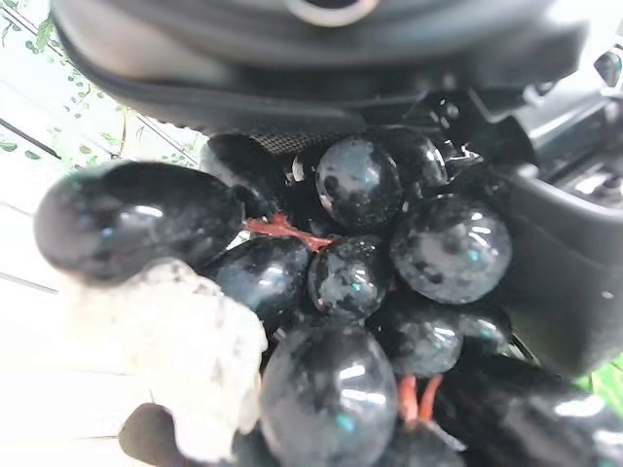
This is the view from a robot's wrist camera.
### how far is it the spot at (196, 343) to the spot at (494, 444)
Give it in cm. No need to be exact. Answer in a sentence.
The estimated distance from the spot at (494, 444) to the spot at (196, 343) is 9 centimetres.

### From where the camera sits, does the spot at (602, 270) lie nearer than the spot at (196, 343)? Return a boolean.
True

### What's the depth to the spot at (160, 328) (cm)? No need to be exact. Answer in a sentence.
From the viewpoint of this photo, the spot at (160, 328) is 9 centimetres away.

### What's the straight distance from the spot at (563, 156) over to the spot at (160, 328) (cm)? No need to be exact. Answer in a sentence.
The actual distance between the spot at (563, 156) and the spot at (160, 328) is close to 11 centimetres.

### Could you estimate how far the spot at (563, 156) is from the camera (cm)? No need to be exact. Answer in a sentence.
The range from the camera to the spot at (563, 156) is 6 centimetres.

